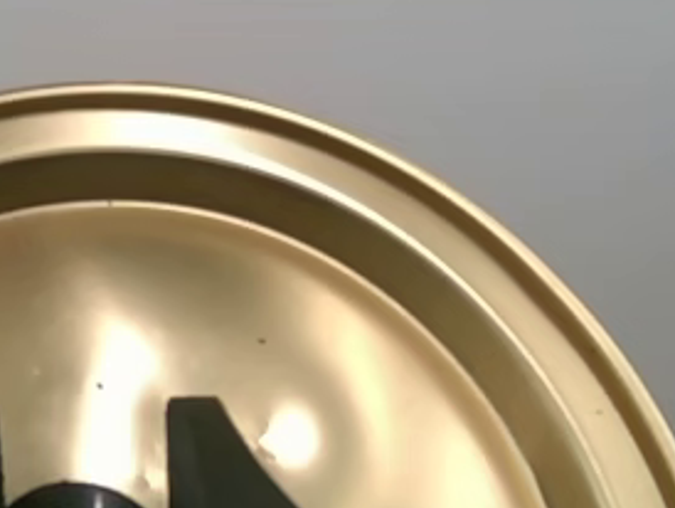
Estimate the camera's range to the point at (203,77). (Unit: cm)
about 47.5 cm

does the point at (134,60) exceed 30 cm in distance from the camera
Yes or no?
yes

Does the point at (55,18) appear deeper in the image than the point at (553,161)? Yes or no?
no

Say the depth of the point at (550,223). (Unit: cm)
about 53.0 cm

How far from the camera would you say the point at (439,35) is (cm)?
about 50.1 cm

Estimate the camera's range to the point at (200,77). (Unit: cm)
about 47.5 cm

